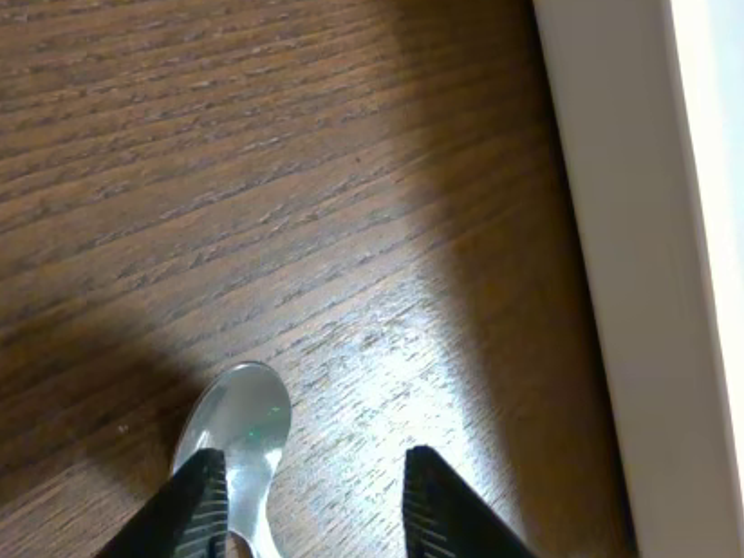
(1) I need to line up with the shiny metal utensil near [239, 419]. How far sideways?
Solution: Left: 15 mm
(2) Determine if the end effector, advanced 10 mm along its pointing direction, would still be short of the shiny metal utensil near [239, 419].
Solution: Yes
